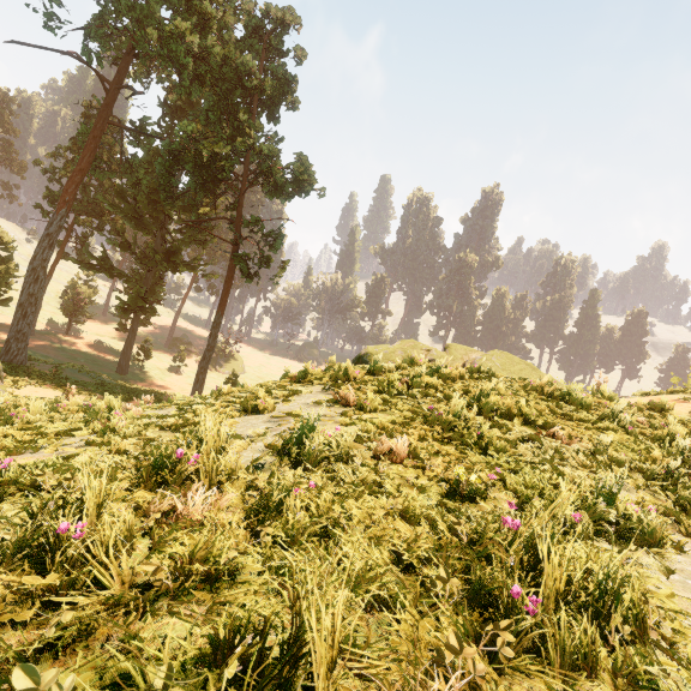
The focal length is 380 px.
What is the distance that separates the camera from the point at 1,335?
34.1m

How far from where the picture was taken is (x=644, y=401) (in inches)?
461

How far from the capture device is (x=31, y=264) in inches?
998

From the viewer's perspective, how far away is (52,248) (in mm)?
25841

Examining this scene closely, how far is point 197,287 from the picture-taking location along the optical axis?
65.9 meters

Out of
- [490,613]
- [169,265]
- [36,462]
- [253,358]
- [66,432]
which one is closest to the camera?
[490,613]

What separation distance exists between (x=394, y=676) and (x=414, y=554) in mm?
771

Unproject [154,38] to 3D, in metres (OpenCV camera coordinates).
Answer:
(-11.44, -18.31, 22.34)

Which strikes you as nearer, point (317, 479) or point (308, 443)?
point (317, 479)

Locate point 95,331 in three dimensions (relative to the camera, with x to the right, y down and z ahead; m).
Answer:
(-37.66, -2.07, 57.78)

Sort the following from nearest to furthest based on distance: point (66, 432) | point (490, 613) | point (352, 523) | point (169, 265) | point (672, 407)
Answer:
1. point (490, 613)
2. point (352, 523)
3. point (66, 432)
4. point (672, 407)
5. point (169, 265)

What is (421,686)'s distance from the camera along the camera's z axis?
45.5 inches

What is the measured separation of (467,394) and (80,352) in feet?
141

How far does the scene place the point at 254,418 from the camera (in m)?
5.79

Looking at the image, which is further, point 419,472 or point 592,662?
point 419,472

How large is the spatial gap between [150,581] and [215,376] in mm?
56616

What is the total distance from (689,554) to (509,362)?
12.5m

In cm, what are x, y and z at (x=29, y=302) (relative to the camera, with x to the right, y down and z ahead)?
(-2092, -281, 2533)

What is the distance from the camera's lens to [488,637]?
56.7 inches

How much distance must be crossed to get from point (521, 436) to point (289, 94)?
1192 inches

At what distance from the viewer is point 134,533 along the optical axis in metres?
1.97

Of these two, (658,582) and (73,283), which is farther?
(73,283)

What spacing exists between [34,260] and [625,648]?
33.0 metres
